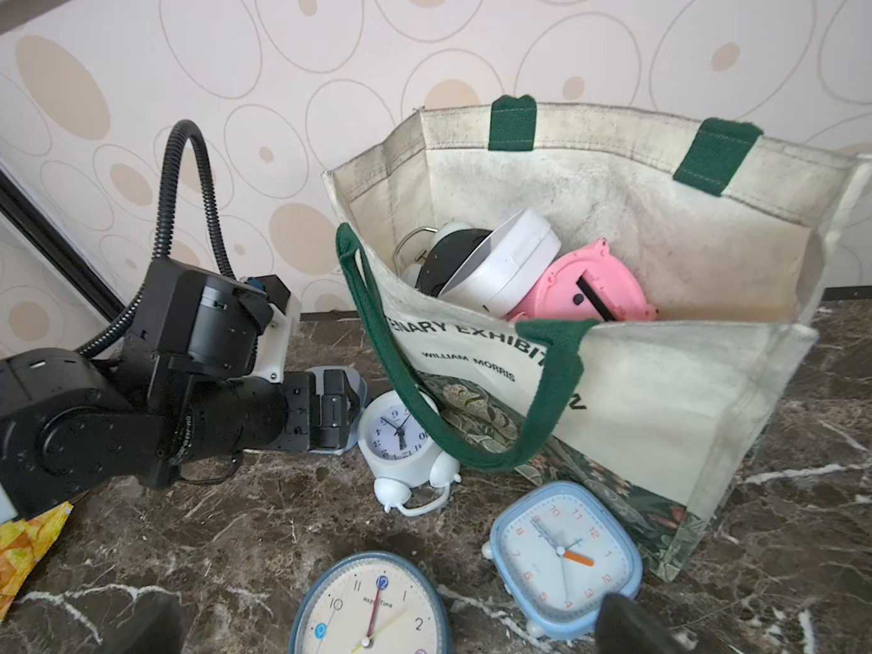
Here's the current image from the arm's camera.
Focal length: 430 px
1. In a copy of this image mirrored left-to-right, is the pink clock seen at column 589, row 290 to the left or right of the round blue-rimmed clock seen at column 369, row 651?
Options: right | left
left
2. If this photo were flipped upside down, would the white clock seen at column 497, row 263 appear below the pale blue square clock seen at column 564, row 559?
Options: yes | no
yes
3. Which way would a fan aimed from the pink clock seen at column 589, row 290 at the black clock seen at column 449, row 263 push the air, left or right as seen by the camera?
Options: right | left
left
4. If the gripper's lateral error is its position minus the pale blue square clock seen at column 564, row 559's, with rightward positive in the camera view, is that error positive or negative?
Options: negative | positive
negative
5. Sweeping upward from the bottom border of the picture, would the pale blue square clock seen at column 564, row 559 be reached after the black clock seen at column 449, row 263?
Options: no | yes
no
